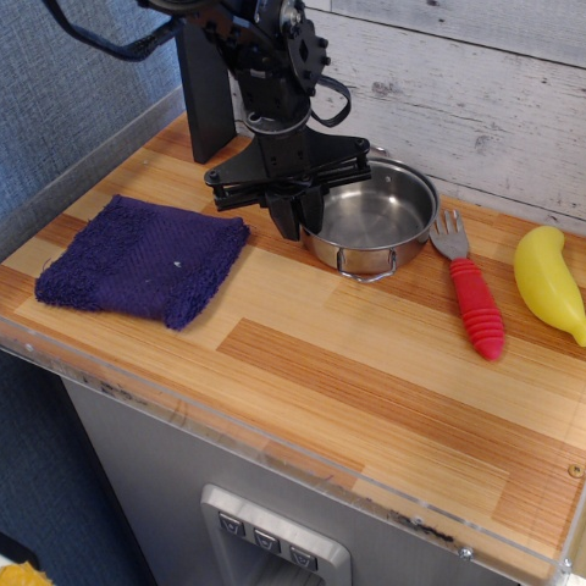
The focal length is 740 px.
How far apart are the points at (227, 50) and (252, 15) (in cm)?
6.5
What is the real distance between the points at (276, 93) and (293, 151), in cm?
4.8
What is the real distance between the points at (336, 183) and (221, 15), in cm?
17.3
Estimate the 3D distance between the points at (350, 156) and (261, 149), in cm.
5.7
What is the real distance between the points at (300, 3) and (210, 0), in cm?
8.2
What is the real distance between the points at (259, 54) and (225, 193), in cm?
10.5
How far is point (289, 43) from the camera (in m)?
0.36
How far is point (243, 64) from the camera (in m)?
0.39
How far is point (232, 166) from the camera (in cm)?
45.5
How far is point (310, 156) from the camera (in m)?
0.45
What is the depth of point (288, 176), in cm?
44.9
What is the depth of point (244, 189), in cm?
46.8
